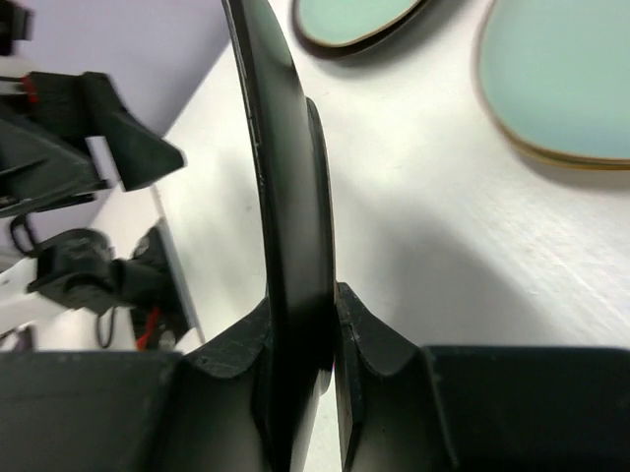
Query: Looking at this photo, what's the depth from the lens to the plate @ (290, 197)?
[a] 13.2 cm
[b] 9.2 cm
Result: b
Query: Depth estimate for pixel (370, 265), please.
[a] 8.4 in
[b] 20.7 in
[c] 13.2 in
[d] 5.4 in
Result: c
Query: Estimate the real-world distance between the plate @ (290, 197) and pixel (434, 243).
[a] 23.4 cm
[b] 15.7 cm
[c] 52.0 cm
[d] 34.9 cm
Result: a
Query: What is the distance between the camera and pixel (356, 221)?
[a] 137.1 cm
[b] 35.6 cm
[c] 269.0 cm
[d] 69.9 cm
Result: b
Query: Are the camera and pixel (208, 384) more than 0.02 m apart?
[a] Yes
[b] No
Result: a
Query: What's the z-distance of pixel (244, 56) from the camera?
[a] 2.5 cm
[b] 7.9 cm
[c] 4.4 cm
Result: b
